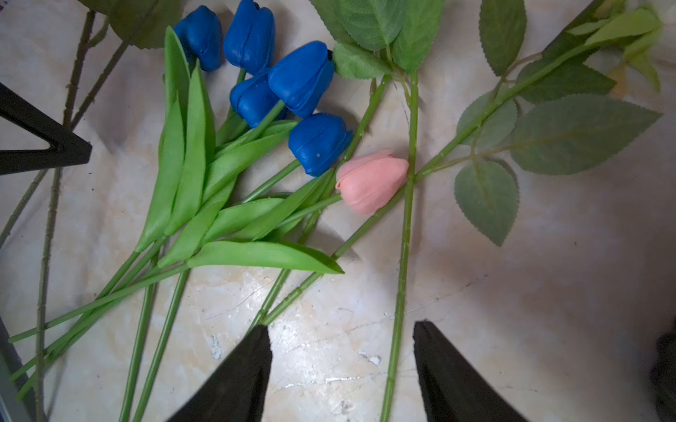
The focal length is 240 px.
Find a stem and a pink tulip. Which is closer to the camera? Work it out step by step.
Stem: pixel (177, 296), depth: about 18.4 cm
Pink tulip: pixel (371, 176), depth: about 13.9 cm
Compare the depths: 13.9 < 18.4
Answer: pink tulip
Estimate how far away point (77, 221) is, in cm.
21.3
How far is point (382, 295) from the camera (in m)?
0.162
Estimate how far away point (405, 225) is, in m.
0.156
